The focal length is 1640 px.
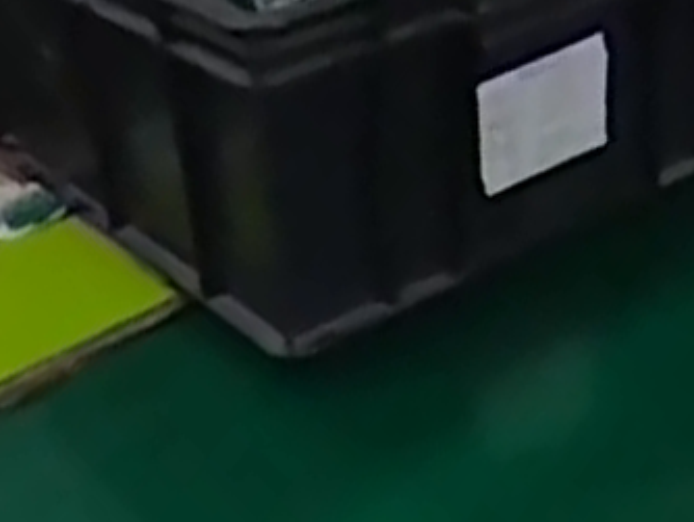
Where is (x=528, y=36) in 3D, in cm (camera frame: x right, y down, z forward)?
(8.4, -10.4, 76.0)

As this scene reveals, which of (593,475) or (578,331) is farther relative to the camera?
(593,475)

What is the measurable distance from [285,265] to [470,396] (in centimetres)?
23.9

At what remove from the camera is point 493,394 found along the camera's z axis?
95.7cm

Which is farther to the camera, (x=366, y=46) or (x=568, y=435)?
(x=568, y=435)

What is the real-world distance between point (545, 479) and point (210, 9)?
0.462 metres

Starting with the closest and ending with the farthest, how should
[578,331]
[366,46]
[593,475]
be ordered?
[366,46]
[578,331]
[593,475]

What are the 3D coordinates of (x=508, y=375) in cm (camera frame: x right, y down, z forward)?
(9.2, 6.5, 94.5)

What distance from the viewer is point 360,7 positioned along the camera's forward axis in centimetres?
69.6

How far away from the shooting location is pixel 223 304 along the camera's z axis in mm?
782

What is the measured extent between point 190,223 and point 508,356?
0.223 meters

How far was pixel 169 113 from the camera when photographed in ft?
2.516

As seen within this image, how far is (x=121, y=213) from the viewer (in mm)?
856

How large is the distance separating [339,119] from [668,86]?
20.8cm

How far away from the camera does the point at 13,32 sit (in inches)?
36.96

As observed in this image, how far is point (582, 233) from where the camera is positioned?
0.873 m

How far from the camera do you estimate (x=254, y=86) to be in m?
0.677

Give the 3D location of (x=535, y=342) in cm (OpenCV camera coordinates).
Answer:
(10.5, 4.5, 92.5)

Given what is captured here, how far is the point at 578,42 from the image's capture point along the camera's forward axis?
2.578ft

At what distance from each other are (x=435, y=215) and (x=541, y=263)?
9.3cm

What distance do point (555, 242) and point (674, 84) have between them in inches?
4.00

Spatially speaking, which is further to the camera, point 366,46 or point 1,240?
point 1,240

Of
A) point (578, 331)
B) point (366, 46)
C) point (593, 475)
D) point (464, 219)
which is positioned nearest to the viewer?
point (366, 46)
